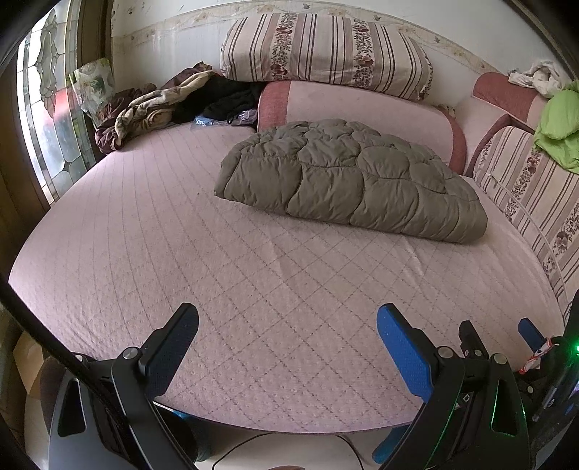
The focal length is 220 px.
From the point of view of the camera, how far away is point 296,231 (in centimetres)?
34.8

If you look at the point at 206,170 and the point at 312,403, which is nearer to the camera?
the point at 312,403

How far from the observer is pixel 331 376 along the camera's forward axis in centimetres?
19.3

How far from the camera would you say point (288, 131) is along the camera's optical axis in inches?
16.34

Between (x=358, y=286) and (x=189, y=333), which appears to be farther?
(x=358, y=286)

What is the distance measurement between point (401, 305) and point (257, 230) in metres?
0.236

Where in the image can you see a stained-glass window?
(47, 109)

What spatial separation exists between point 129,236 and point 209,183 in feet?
0.649

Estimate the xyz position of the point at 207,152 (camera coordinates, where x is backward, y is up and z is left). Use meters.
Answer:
(-0.540, 0.241, 0.217)

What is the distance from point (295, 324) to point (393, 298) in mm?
134

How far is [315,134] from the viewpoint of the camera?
1.284 feet

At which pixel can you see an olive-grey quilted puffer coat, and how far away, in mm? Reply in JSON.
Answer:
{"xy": [347, 177], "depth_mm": 316}

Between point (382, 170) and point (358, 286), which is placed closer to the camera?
point (358, 286)

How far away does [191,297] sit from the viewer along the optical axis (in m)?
0.244

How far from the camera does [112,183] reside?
426 millimetres

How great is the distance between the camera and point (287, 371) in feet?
0.644

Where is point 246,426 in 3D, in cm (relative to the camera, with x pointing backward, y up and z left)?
(-15.7, -17.7, 4.0)

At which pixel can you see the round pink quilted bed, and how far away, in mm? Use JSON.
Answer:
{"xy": [181, 253], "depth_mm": 291}

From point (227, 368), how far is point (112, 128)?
2.823ft

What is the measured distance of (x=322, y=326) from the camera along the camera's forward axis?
23.2 centimetres
